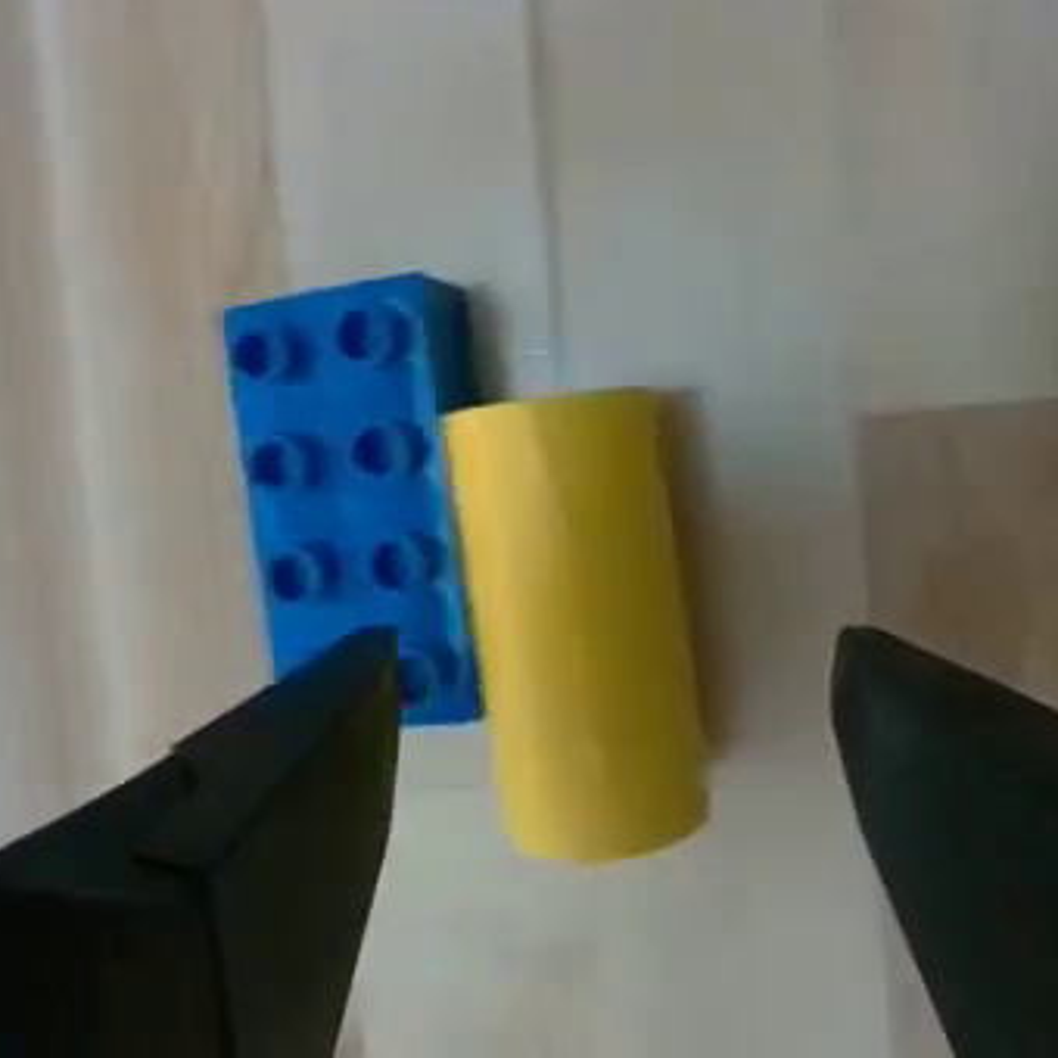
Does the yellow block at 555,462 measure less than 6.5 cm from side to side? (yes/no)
Yes.

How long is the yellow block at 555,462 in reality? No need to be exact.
6 cm.

